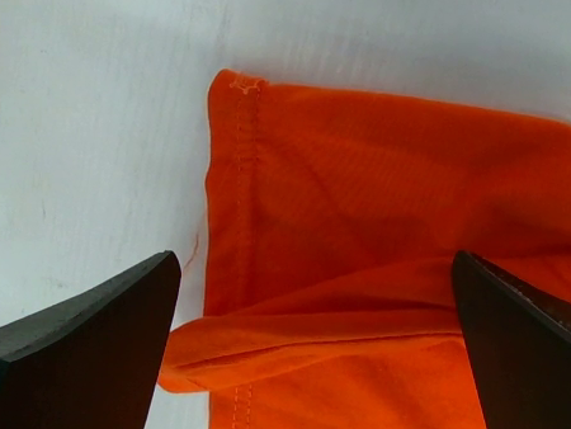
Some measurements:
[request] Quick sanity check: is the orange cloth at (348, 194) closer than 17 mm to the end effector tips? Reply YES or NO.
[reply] NO.
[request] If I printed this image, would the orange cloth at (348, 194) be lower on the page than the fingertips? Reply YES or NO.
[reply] NO.
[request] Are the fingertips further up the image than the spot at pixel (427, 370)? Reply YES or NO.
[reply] YES.
